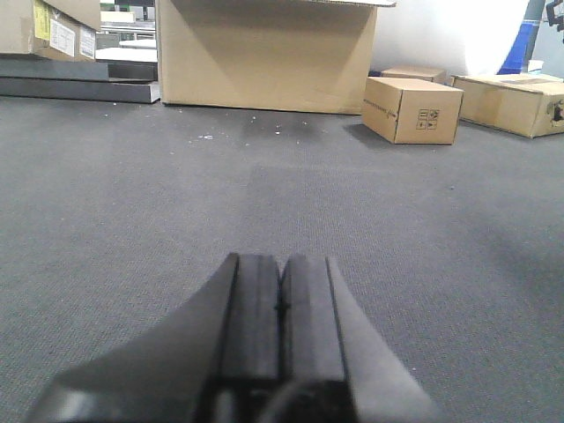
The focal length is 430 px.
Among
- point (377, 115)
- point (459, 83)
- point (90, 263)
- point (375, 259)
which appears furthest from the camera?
point (459, 83)

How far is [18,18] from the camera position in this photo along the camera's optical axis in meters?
0.822

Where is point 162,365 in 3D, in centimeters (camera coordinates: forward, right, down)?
(6.9, -1.7, 2.7)

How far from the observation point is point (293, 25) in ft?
2.888

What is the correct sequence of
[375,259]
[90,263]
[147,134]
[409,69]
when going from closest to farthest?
[90,263] < [375,259] < [147,134] < [409,69]

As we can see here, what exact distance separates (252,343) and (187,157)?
0.565 m

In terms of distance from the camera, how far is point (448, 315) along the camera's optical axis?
336 millimetres

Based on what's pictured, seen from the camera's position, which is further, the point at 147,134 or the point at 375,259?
the point at 147,134

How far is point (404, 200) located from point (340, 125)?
35.1 cm

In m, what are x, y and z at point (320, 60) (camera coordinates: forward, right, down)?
(0.910, 0.102, -0.275)

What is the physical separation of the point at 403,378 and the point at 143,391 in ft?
0.135

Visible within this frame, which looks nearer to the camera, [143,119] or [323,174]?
[323,174]

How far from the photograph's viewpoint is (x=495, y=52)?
1125mm

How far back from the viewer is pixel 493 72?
1.173 m

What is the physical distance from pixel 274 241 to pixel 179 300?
0.404 feet

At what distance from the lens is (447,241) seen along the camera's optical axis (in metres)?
0.446

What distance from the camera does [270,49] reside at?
0.894 metres

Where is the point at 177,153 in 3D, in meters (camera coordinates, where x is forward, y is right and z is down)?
(0.646, -0.139, -0.057)

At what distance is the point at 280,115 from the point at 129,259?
0.575m

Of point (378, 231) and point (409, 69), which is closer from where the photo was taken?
point (378, 231)

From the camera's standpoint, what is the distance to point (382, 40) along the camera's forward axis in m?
1.080

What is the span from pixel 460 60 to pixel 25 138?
0.902 meters

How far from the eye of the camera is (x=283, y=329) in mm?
89
